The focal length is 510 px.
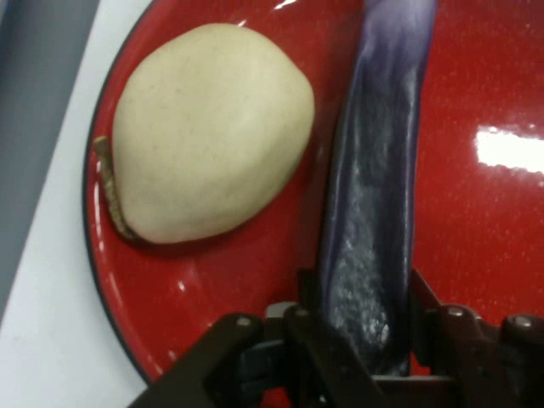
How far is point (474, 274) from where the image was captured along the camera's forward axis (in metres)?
0.220

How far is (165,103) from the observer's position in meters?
0.181

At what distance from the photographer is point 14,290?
0.250 meters

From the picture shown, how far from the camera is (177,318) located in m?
0.220

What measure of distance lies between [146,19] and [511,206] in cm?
17.3

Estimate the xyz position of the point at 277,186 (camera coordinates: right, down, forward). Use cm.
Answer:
(0.2, -0.7, 21.1)

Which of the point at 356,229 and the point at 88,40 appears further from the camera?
the point at 88,40

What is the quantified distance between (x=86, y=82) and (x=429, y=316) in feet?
0.660

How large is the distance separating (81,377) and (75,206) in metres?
0.080

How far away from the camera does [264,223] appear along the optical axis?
23.5 cm

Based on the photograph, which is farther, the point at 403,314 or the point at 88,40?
the point at 88,40

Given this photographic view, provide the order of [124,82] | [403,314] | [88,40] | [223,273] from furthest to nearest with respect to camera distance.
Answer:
1. [88,40]
2. [223,273]
3. [124,82]
4. [403,314]

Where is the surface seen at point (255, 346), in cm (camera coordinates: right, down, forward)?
(-0.4, 3.6, 12.9)

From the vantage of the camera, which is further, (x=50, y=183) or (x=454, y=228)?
(x=50, y=183)

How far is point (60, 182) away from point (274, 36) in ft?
0.413

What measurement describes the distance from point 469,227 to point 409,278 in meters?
0.066

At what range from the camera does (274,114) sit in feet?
0.603

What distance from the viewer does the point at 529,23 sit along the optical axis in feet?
0.762

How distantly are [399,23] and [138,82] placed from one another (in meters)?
0.095

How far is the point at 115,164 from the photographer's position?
0.195 m

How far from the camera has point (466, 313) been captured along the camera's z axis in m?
0.138

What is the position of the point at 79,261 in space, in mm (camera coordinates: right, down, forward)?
(-92, 28, 247)

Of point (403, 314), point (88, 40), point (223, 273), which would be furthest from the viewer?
point (88, 40)
